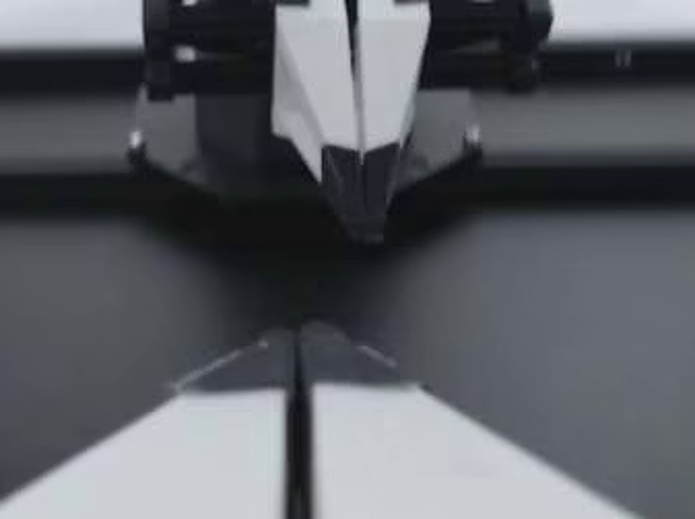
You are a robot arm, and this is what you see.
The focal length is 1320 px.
Please compute the straight-line distance between the surface at (382, 324) and the surface at (34, 186). (Unit: inches)
Estimated: 8.8 inches.
Give me the range from the camera to the surface at (535, 114). (Unit: inches)
The surface at (535, 114) sits about 30.4 inches away.
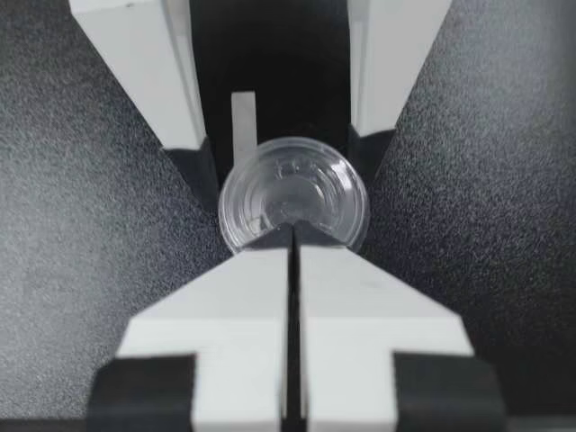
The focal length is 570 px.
Please compute the straight-line distance between the surface at (145, 239) and the surface at (529, 227). (Unit: inches)
Estimated: 5.3 inches.
Give me the range from the camera to the surface at (470, 31). (Unit: inches)
The surface at (470, 31) sits about 8.5 inches away.
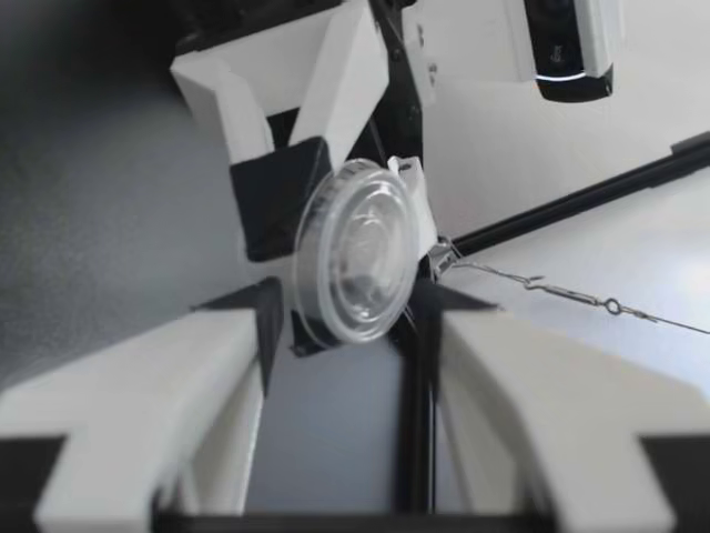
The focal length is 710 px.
Please compute the straight-line distance between the surface at (498, 147) and the surface at (625, 127). (Unit: inches)
Estimated: 5.2 inches.
Give me the range from the camera to the surface at (627, 96). (Unit: inches)
The surface at (627, 96) sits about 29.6 inches away.
